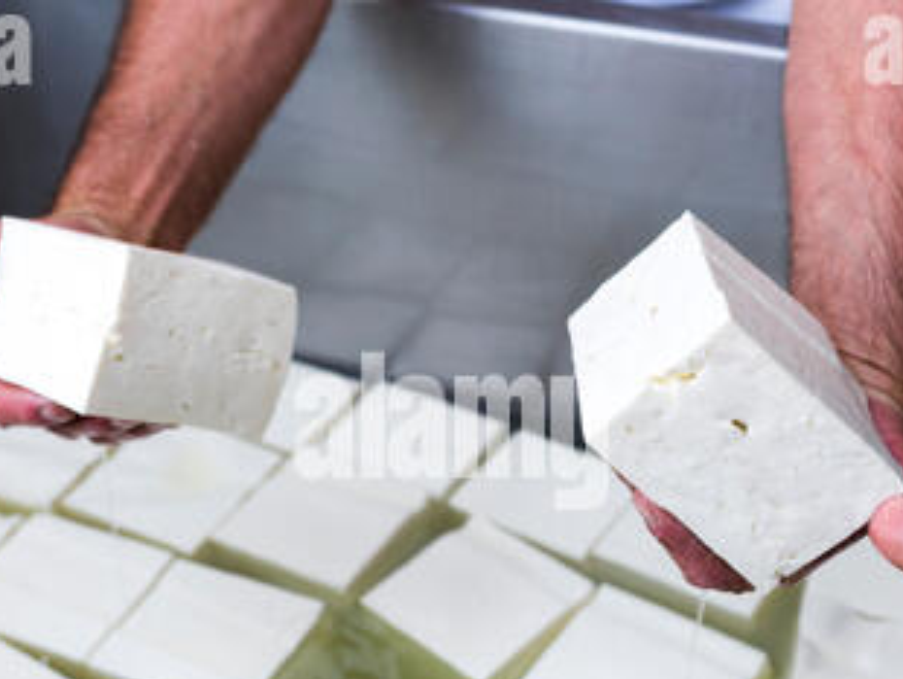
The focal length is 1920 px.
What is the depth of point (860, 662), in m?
1.010
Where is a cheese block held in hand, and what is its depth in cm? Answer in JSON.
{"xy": [729, 406], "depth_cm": 76.5}
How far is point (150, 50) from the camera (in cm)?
103.9
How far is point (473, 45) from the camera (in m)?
1.056
